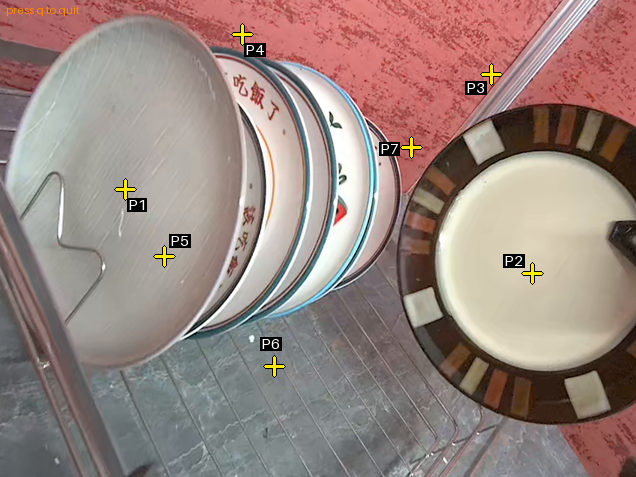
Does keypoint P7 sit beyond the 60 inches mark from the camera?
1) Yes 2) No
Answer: 2
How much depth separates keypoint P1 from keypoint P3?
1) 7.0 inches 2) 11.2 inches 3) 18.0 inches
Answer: 3
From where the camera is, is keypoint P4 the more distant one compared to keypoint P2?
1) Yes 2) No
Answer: 1
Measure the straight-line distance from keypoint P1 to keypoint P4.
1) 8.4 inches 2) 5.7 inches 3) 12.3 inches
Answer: 3
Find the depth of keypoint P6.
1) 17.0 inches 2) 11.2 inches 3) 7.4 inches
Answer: 1
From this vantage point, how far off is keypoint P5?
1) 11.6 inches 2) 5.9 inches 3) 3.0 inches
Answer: 1
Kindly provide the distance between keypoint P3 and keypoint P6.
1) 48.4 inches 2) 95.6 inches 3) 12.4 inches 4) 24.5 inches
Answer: 4
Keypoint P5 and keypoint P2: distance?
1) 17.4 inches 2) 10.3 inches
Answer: 2
